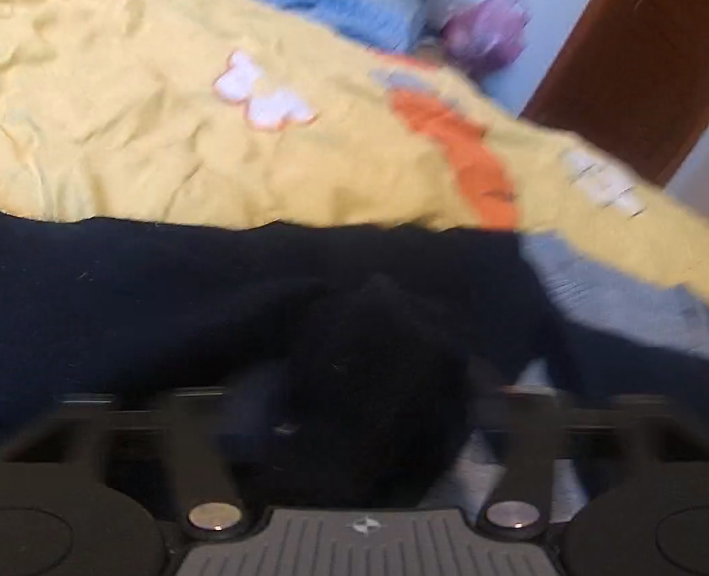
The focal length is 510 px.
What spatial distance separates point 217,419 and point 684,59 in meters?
2.542

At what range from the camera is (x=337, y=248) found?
0.624ft

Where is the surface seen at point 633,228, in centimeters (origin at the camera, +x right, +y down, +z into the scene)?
(25.2, -5.0, 40.8)

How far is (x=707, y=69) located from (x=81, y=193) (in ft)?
8.533

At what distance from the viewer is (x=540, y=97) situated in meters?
2.029

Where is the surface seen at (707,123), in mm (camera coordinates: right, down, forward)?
(1768, -786, 1986)

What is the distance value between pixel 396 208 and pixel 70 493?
0.761 ft

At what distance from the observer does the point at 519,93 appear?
6.781 feet

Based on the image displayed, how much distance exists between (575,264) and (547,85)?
201.3 centimetres

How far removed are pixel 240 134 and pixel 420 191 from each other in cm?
10.9

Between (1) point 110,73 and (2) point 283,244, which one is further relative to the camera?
(1) point 110,73

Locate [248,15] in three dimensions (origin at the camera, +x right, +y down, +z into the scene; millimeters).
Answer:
(-89, -223, 368)

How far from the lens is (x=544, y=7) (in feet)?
5.873

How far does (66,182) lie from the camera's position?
181mm

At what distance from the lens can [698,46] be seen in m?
1.743

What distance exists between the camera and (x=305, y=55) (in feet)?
1.162

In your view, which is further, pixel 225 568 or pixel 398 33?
pixel 398 33

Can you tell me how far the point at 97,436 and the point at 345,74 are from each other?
344mm

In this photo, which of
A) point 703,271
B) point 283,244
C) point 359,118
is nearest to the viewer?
point 283,244

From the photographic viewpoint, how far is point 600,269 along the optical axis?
0.330 m

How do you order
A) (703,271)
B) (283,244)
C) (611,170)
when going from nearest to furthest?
1. (283,244)
2. (703,271)
3. (611,170)

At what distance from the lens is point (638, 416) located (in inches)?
3.18

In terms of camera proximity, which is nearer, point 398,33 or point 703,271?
point 703,271
